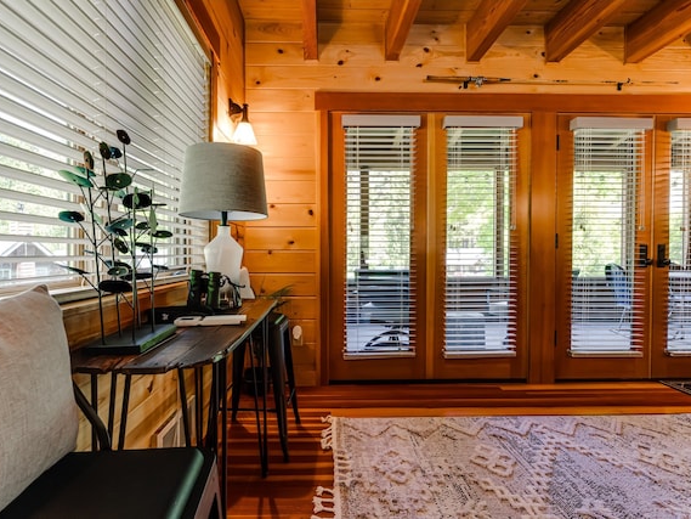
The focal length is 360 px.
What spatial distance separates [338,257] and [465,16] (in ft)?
6.60

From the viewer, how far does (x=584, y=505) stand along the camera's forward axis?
145 cm

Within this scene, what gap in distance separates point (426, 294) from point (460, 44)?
1.93 m

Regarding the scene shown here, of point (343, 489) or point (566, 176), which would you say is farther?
point (566, 176)

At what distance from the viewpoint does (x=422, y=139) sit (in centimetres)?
272

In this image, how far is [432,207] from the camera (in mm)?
2711

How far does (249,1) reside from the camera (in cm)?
248

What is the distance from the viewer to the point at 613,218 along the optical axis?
2.78 m

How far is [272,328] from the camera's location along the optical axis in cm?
173

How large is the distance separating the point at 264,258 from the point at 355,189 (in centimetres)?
86

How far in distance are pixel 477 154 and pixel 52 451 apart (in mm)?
2835

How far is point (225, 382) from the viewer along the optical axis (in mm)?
1091

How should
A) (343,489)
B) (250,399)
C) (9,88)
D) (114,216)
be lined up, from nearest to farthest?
(9,88) → (114,216) → (343,489) → (250,399)

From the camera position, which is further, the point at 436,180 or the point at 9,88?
the point at 436,180

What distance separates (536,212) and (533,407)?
139 centimetres

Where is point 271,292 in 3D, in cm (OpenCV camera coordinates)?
(-56, 25, 267)

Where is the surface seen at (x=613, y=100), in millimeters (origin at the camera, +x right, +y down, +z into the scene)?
(2039, -1213, 2806)

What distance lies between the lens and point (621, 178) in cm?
279

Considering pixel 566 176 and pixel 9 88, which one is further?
pixel 566 176

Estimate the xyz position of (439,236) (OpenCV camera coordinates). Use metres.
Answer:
(0.70, -0.17, 2.71)

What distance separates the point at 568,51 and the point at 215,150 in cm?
270

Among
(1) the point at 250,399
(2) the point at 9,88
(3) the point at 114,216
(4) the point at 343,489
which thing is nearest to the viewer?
(2) the point at 9,88

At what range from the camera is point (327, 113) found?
2.65m
